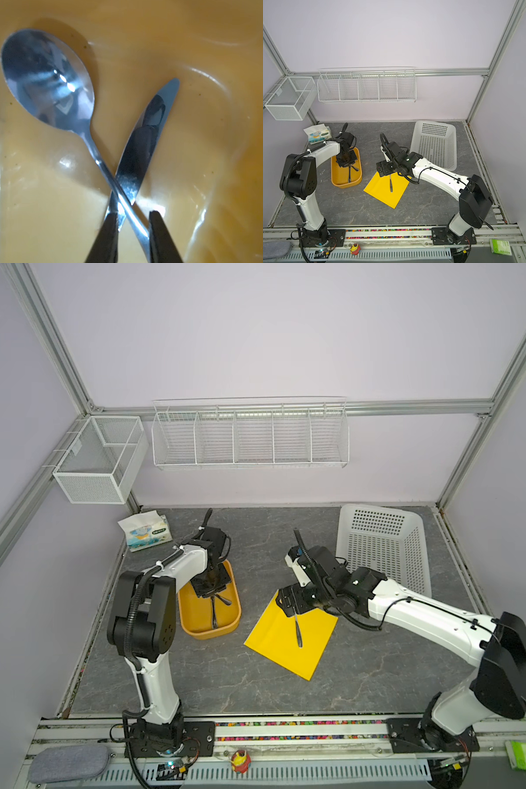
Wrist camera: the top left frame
Measured from the fingertips, the knife at pixel (146, 134) is 47 mm away.
Measured from the fingertips, the spoon at pixel (46, 81) is 81 mm away.
